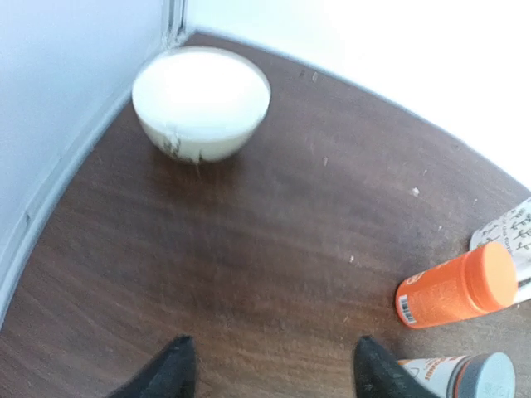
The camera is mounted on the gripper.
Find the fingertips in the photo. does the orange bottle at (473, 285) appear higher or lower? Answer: Higher
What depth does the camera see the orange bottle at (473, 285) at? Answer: 6.2 in
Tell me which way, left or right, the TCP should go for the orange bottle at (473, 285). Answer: Right
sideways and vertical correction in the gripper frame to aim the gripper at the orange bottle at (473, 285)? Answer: Right: 5.5 in, then down: 1.1 in
